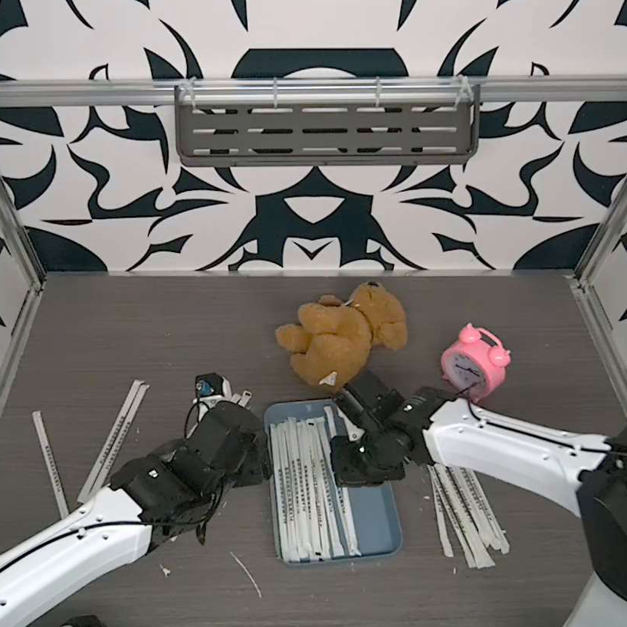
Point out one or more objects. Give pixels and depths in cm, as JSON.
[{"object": "brown teddy bear", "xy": [331, 339], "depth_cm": 97.6}, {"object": "lone wrapped straw", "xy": [39, 423], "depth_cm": 100.2}, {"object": "pink alarm clock", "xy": [474, 367], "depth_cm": 99.3}]
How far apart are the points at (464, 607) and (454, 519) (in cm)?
12.5
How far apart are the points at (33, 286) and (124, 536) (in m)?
0.902
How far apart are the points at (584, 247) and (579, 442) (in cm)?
84.8
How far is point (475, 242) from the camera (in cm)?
122.7
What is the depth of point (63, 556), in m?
0.488
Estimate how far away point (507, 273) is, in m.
1.291
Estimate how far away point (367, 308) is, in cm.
105.9
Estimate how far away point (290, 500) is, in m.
0.913
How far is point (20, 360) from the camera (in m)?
1.102
